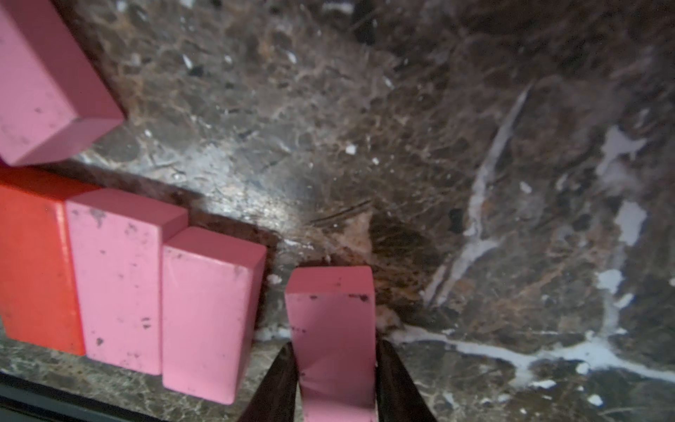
- the pink block at [330, 329] depth from viewpoint: 7.9 cm
- larger camera distance the spot at pixel [450, 344] or the spot at pixel [96, 250]: The spot at pixel [450, 344]
- camera-to-spot at pixel [60, 158] distance: 7.5 cm
- the spot at pixel [470, 216]–the pink block at [330, 329] distance: 5.8 cm
- viewer distance to the spot at pixel [470, 216]: 7.9 cm
- the spot at pixel [323, 26] to the spot at pixel [450, 344] dist: 11.3 cm
- 3D dist the spot at pixel [96, 250] to the spot at pixel [60, 158]: 3.0 cm
